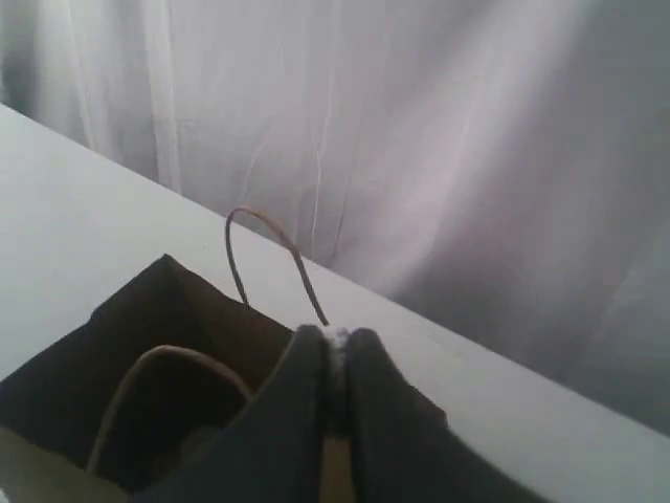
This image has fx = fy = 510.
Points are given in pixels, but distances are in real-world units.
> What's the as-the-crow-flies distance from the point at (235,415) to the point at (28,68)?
around 1.079 m
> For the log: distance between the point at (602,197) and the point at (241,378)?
around 0.464 m
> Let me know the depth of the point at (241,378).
around 0.376 m
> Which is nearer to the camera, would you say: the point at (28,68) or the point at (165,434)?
the point at (165,434)
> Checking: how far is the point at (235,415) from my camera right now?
around 0.400 m
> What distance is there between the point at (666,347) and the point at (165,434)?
around 0.600 m
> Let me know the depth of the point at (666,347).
around 0.650 m
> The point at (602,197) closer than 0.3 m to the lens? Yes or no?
no
